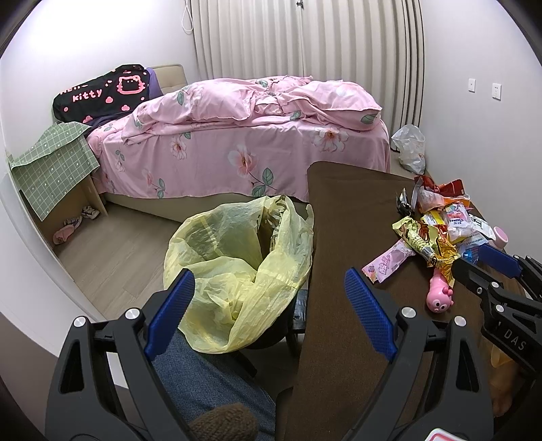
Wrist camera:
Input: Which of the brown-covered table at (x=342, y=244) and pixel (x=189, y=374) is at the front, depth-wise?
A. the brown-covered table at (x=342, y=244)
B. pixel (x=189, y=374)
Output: B
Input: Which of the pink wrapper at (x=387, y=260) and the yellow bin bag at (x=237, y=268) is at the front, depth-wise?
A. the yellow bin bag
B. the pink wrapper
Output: B
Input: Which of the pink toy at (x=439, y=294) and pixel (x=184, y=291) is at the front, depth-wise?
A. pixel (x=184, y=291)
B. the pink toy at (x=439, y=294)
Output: A
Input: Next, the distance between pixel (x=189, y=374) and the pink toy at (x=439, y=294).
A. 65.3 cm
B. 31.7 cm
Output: B
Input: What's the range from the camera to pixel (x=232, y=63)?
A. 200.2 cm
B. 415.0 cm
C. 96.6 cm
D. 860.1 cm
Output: A
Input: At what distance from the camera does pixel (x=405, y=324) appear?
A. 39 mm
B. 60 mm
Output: B
